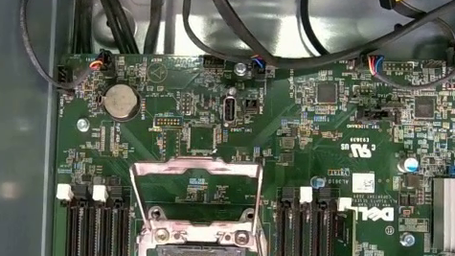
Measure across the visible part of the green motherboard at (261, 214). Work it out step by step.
True size: about 22.6 cm
Endpoints: (55, 214), (440, 214)
Size in pixels = 440 - 55 = 385 px
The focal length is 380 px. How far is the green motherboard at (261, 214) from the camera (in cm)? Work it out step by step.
Distance = focal length * true size / size in pixels = 380 * 22.6 / 385 = 22.3 cm
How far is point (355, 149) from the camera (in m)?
0.23
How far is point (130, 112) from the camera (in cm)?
22.4
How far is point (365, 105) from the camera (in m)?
0.23
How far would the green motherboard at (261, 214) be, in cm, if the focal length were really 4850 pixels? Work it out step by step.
Distance = focal length * true size / size in pixels = 4850 * 22.6 / 385 = 284.7 cm
